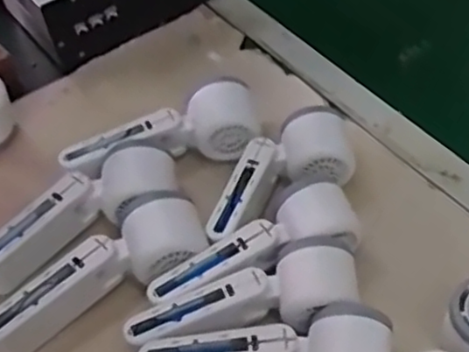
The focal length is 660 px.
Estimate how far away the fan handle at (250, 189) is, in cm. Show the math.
Edges: (268, 138), (215, 241)
Real size ≈ 9.6 cm
Size in pixels = sqrt((268 - 215)^2 + (241 - 138)^2) = 116 px
Depth = focal length * real size / size in pixels = 660 * 9.6 / 116 = 54.6 cm
